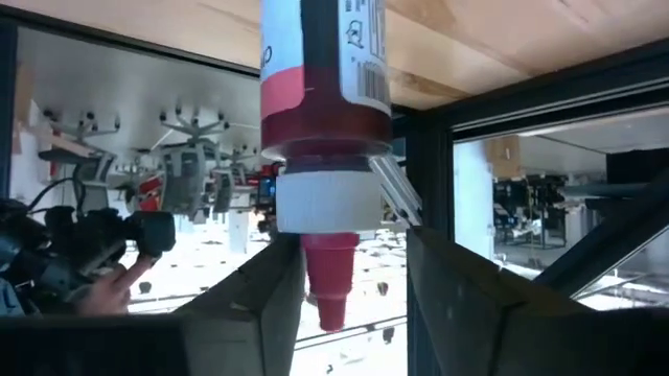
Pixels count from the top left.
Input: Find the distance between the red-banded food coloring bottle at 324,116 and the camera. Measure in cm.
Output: Estimated at 8.4 cm.
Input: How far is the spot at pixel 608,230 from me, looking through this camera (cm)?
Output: I'd say 18.5 cm.
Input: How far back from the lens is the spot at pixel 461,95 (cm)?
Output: Approximately 27.0 cm.
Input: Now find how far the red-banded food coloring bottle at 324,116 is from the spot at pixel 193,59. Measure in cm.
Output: Close to 16.6 cm.
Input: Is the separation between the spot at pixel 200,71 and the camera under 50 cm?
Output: Yep
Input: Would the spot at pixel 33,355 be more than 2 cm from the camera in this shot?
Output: Yep
